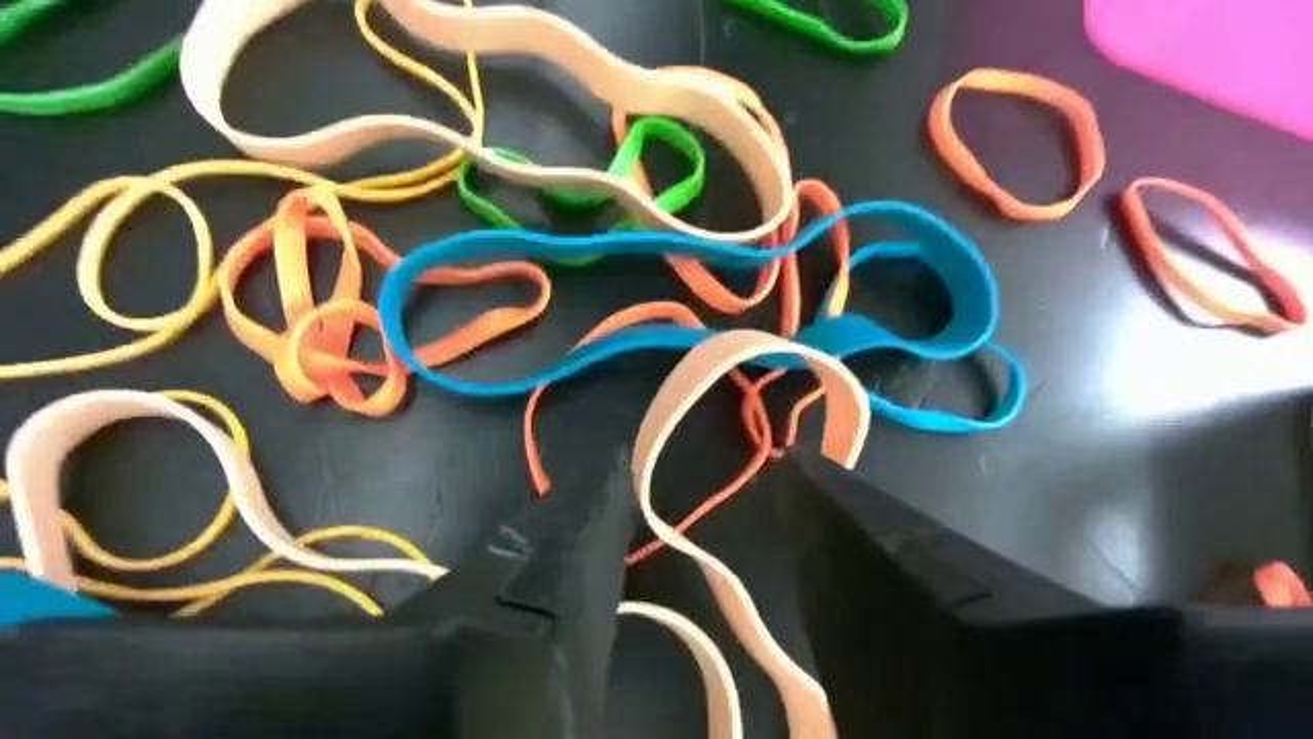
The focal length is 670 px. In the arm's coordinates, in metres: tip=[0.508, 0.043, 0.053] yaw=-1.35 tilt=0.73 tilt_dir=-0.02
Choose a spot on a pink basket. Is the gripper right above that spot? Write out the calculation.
Pink basket: pixel (1223, 50)
Going straight down, the gripper lands at: (654, 515)
Offset right in the picture: about 0.190 m
Offset up in the picture: about 0.155 m
Picture right, in the arm's axes = (cos(yaw), sin(yaw)) = (cos(-1.35), sin(-1.35)) = (0.219, -0.976)
Picture up, in the arm's axes = (-sin(yaw), cos(yaw)) = (0.976, 0.219)
Move = offset right * picture right + offset up * picture up = 0.190 * (0.219, -0.976) + 0.155 * (0.976, 0.219) = (0.193, -0.151) m
Target = tip + move = (0.508, 0.043) + (0.193, -0.151) = (0.701, -0.108) m
Distance to move = sqrt(0.193^2 + (-0.151)^2) = 0.245 m
Lined up (within 0.02 m)? 0.245 >= 0.02, so no
